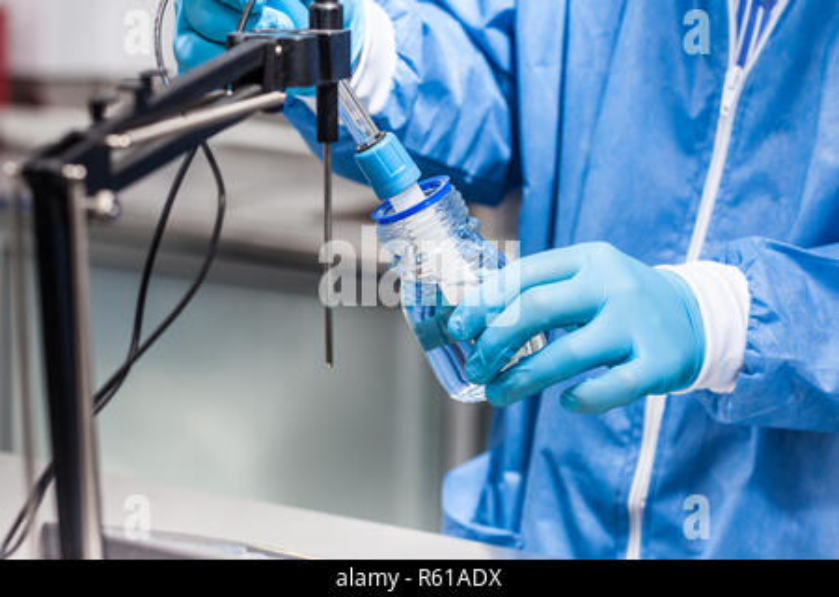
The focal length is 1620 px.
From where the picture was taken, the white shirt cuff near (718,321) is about 106.9 centimeters away.
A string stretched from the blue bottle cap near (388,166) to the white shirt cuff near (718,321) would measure 25.2 centimeters.
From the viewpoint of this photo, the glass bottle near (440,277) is 101.0 centimeters away.
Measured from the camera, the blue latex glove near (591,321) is 104.2 centimeters away.
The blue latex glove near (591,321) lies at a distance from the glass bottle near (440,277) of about 10.7 centimeters.
